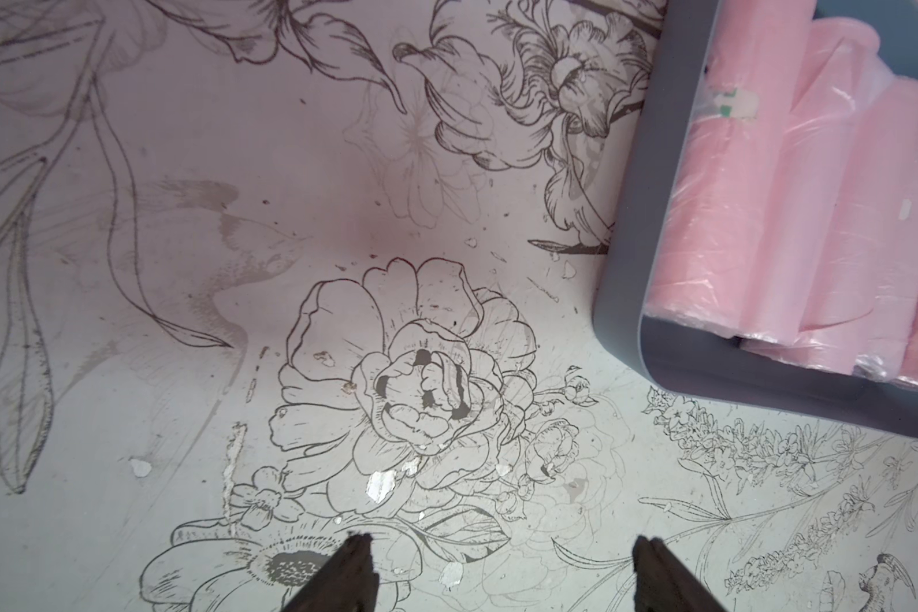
| sideways and up-down end effector shift to the box at [625, 241] | Right by 50mm; up by 48mm |
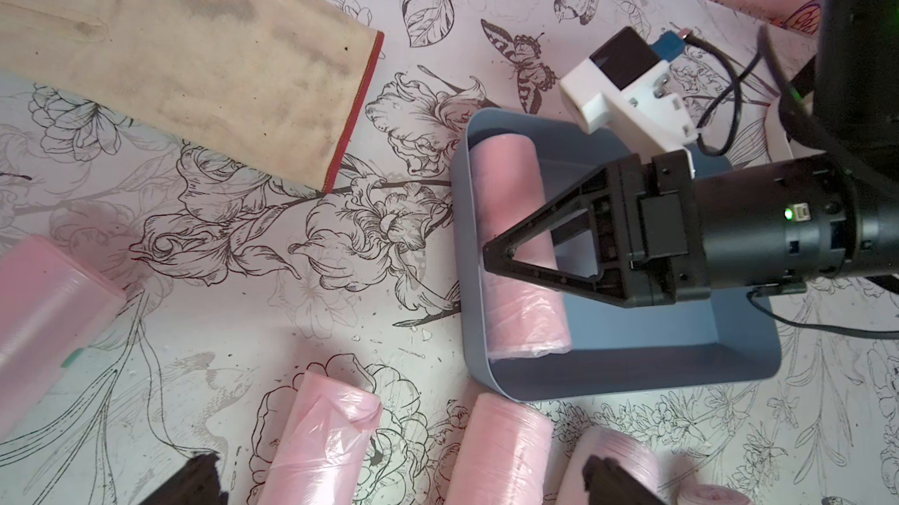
| sideways and up-down end effector shift to the beige work glove at [165, 51] | Left by 143mm; up by 92mm |
